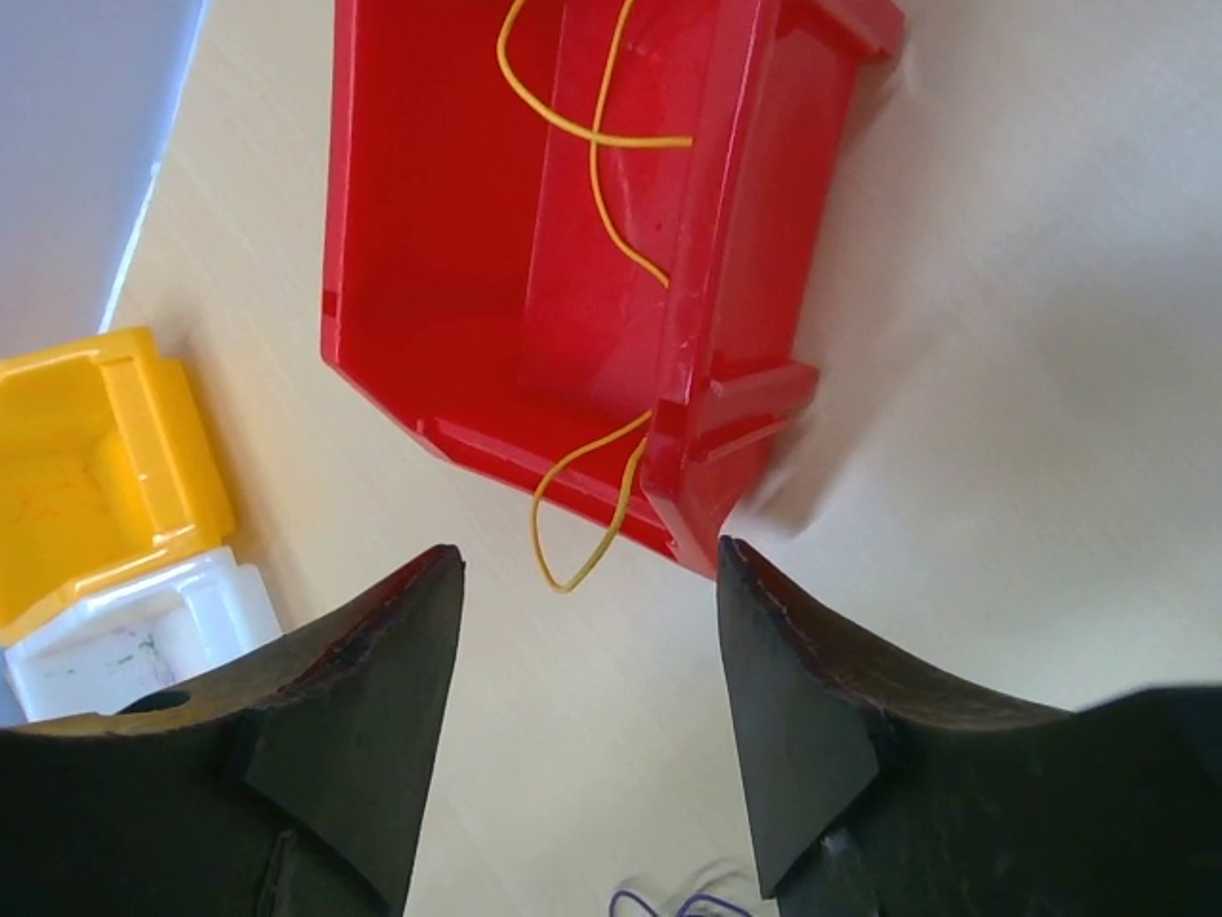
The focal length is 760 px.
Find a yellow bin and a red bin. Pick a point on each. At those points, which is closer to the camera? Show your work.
Yellow bin: at (111, 491), depth ≈ 48.9 cm
Red bin: at (485, 310), depth ≈ 25.4 cm
Comparison: 25.4 < 48.9
Answer: red bin
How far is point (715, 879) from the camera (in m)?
0.27
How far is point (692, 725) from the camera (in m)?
0.27
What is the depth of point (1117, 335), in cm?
17.7
